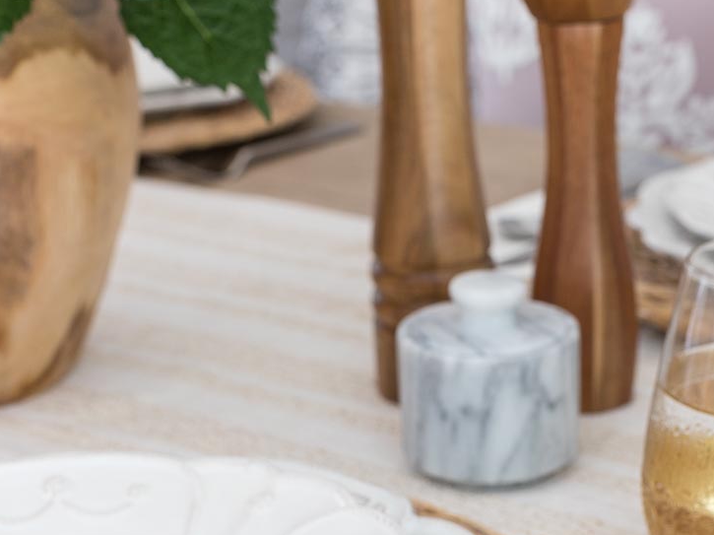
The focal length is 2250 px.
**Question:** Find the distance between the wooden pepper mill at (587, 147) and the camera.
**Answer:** 96.2 cm.

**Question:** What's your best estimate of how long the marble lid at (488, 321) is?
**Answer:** 7.2 cm.

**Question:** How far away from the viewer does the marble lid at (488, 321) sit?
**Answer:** 91.3 cm.

